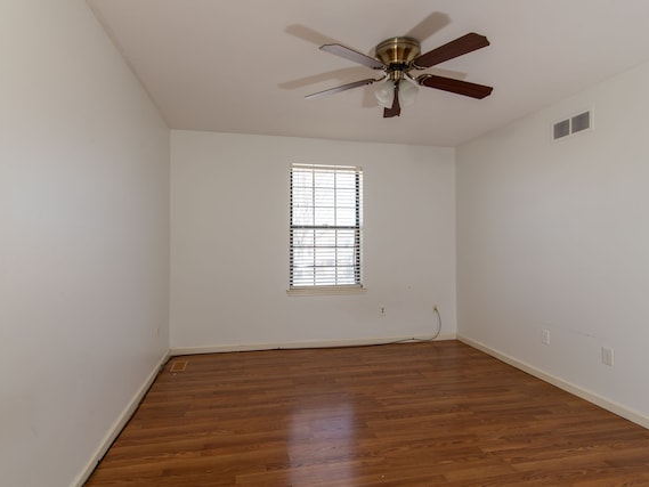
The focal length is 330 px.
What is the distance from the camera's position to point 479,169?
383 cm

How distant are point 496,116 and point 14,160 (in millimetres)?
3571

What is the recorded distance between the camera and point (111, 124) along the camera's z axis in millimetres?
2000

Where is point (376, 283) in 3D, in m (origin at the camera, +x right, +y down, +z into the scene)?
(0.65, 0.49, 4.07)

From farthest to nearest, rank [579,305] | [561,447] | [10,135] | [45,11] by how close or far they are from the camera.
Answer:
[579,305] > [561,447] > [45,11] > [10,135]

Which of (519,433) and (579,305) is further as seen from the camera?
(579,305)

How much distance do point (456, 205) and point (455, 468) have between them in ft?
10.4

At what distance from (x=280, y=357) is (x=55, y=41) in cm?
307

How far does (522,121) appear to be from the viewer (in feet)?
10.5

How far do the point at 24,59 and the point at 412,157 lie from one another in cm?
373

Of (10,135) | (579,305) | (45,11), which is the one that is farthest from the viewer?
(579,305)

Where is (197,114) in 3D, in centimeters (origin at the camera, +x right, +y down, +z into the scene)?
(-122, -124, 316)

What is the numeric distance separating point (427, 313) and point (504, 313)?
0.93m

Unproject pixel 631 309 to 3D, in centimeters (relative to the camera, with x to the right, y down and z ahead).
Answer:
(214, 46, 231)

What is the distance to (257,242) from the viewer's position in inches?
149

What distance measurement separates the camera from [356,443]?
2.00 metres

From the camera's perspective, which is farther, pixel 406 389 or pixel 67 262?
pixel 406 389

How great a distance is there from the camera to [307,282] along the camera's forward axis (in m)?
3.93

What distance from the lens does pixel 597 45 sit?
2.04 m

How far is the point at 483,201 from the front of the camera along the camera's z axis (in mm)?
3786

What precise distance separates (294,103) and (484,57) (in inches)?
58.9

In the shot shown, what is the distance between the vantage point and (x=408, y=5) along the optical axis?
1710 mm

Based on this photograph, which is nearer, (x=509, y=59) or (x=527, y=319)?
(x=509, y=59)
